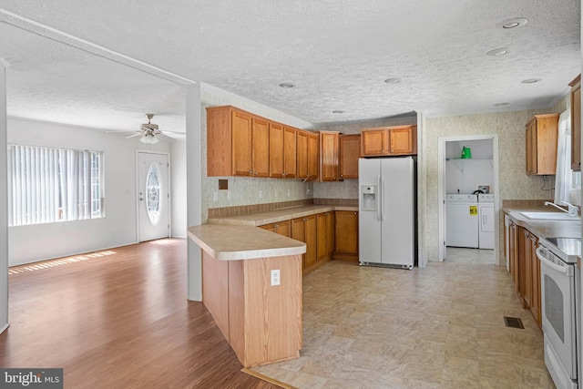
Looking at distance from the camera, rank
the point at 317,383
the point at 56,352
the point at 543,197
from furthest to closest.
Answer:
the point at 543,197 → the point at 56,352 → the point at 317,383

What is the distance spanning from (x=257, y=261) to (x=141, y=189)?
653 centimetres

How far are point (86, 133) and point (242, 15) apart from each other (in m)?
5.90

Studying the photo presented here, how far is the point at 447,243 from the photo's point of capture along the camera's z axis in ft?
24.9

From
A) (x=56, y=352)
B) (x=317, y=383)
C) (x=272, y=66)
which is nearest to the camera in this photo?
(x=317, y=383)

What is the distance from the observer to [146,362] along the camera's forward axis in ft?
9.02

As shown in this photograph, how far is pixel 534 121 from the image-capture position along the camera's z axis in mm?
4953

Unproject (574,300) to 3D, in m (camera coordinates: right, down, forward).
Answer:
(1.55, 0.58, 2.04)

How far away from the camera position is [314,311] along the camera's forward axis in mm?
3793

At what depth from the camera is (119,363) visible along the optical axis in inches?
108

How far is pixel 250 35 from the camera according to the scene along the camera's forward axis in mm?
2879

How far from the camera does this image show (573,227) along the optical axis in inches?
127

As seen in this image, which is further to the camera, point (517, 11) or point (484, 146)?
point (484, 146)

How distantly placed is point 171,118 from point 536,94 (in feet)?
18.1

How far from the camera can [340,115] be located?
20.0ft

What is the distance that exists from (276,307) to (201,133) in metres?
2.35

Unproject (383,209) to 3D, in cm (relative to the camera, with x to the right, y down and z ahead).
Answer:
(143, 22, 575)

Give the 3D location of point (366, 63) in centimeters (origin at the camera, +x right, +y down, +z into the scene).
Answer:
(71, -124, 353)

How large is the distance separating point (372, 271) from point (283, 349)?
304 cm

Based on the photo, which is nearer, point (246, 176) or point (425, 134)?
point (246, 176)

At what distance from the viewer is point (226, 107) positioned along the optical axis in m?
4.21

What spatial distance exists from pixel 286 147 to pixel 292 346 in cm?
328

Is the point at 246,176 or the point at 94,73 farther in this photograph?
the point at 246,176
